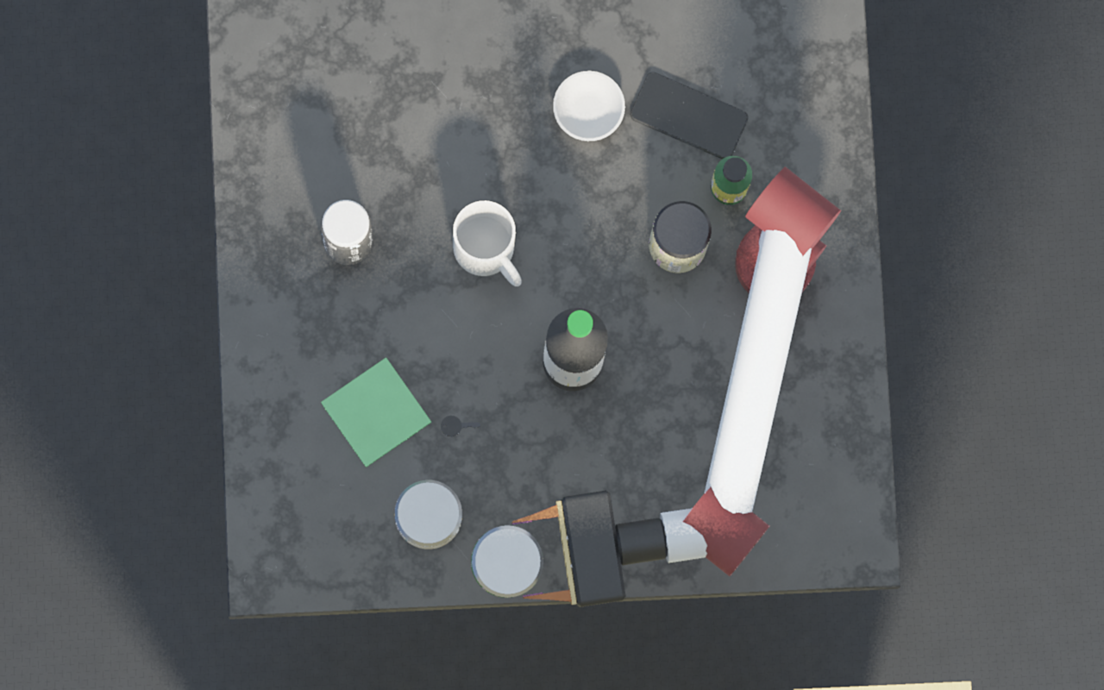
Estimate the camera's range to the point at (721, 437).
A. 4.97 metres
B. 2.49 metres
A
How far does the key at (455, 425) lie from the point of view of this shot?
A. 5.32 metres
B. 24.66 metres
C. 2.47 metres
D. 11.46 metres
A
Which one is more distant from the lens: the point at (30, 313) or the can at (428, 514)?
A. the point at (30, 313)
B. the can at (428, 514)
A
